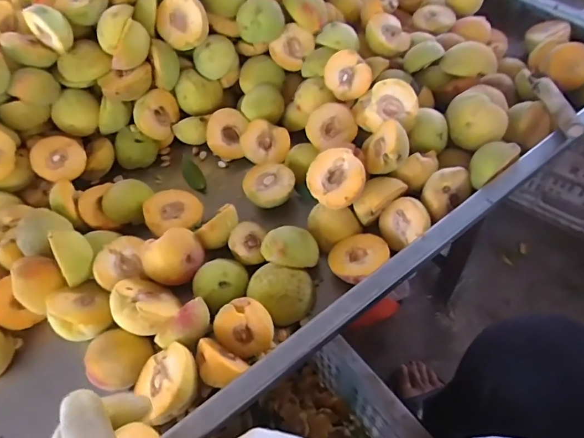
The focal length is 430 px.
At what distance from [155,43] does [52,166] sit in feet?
0.619

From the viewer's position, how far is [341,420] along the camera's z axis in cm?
69.9

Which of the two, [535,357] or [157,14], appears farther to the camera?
[157,14]

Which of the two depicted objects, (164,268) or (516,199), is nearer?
(164,268)

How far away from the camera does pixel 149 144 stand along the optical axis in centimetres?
57.5

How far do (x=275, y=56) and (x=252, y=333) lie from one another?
1.199 feet

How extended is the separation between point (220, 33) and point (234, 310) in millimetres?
366

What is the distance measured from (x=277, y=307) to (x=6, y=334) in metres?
0.274

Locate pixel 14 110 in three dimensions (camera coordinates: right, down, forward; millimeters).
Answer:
(-320, -125, 517)

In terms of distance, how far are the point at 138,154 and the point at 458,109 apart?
40.0 cm

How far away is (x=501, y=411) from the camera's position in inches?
15.93

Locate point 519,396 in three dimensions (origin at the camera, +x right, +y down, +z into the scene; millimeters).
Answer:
(207, 162, 386)

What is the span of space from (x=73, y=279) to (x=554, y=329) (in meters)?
0.436

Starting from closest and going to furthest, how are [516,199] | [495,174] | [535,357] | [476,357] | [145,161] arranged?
[535,357] < [476,357] < [495,174] < [145,161] < [516,199]

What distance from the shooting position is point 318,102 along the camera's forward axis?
558 mm

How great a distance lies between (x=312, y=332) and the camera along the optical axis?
0.373m

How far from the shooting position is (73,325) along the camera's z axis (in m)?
0.414

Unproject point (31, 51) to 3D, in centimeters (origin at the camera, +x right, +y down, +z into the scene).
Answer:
(-30.4, -19.7, 52.4)

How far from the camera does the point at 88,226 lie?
505 millimetres

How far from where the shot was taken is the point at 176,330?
0.395 metres

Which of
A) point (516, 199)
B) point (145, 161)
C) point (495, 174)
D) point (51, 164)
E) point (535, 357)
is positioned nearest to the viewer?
point (535, 357)

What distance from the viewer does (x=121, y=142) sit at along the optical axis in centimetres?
56.9

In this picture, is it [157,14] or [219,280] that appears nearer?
[219,280]
